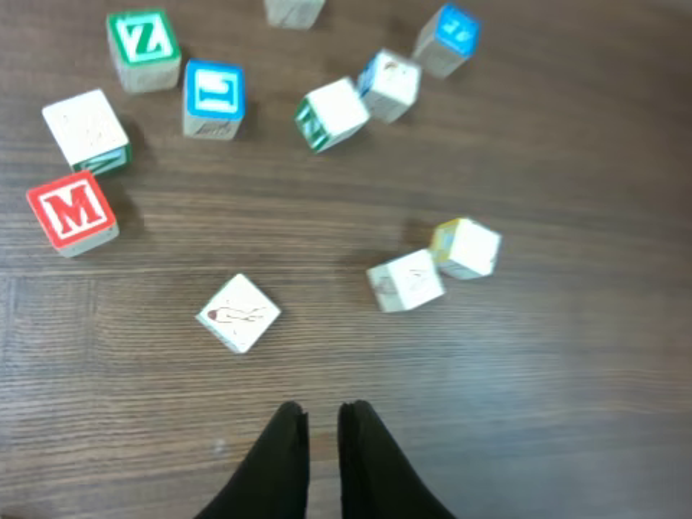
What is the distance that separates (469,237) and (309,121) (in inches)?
4.87

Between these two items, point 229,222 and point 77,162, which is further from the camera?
point 229,222

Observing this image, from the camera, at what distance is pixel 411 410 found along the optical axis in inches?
11.79

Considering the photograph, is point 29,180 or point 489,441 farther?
point 489,441

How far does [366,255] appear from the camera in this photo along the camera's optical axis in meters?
0.305

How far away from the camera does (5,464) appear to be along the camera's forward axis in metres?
0.214

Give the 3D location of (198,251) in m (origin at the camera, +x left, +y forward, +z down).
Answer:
(0.085, 0.265, -0.005)

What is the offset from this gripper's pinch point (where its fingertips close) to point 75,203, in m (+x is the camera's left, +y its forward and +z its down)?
(0.124, 0.122, -0.060)

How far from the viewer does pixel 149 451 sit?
23.9 centimetres

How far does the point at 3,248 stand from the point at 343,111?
7.76 inches

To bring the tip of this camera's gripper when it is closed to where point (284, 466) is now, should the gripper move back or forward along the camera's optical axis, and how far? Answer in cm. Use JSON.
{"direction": "back", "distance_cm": 2.9}

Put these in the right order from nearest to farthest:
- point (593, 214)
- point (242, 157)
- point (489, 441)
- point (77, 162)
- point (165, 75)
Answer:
point (77, 162), point (165, 75), point (242, 157), point (489, 441), point (593, 214)

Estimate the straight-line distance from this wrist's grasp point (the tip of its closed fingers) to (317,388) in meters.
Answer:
0.189

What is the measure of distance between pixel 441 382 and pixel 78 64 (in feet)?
0.957

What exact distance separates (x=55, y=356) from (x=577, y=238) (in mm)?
369

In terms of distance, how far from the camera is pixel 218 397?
257 millimetres

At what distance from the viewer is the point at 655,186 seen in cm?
42.6

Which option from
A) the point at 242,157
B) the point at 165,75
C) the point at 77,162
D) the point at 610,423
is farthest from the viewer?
the point at 610,423

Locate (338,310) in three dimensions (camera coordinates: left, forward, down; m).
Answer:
(0.005, 0.291, 0.032)

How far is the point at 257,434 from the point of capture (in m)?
0.261

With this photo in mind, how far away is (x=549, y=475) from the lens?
333 millimetres

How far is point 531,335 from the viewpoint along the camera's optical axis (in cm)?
34.6

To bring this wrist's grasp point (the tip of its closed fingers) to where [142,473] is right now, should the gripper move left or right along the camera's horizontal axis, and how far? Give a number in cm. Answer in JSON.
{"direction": "left", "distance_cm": 10.1}

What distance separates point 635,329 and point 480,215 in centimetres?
17.0

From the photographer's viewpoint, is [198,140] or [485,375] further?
[485,375]

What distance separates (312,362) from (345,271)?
0.060 meters

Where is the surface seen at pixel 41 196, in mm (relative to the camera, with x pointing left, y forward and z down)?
(142, 211, -29)
